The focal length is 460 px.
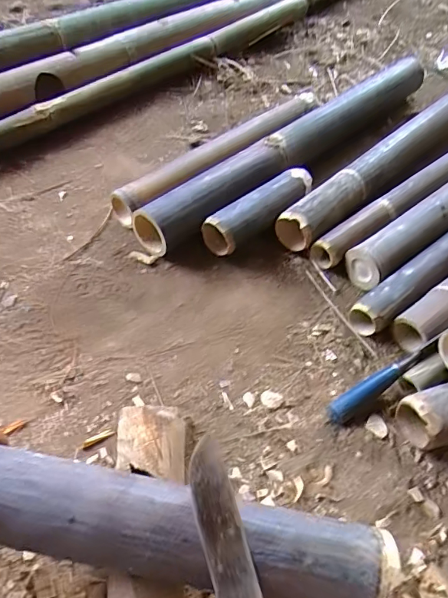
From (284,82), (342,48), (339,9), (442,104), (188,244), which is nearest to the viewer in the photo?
(188,244)

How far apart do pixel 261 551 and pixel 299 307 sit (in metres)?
0.352

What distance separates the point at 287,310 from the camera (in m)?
0.647

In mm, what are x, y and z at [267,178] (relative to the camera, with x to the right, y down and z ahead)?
(70, -191, 728)

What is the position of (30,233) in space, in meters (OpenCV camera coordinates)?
(-0.286, -0.096, 0.676)

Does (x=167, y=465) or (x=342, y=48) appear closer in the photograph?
(x=167, y=465)

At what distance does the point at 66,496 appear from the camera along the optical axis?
1.206ft

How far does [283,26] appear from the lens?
1.113 m

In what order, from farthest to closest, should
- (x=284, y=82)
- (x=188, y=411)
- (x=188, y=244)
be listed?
(x=284, y=82) > (x=188, y=244) > (x=188, y=411)

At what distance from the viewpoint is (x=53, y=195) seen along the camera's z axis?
74.0cm

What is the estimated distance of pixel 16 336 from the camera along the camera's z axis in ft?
1.904

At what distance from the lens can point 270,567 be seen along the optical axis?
367 millimetres

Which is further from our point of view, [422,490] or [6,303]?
[6,303]

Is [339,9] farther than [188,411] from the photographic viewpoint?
Yes

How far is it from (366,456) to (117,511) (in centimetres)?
29.7

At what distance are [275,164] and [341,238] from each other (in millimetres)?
170

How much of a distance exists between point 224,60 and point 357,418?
815 mm

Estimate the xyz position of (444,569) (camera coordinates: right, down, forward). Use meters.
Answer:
(0.221, 0.272, 0.459)

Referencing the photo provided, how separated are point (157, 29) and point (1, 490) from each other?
925 millimetres

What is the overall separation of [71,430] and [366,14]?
1307 millimetres

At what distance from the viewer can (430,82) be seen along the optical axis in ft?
3.585

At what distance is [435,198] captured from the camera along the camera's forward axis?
746 millimetres

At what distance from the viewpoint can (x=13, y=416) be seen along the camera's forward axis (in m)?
0.515
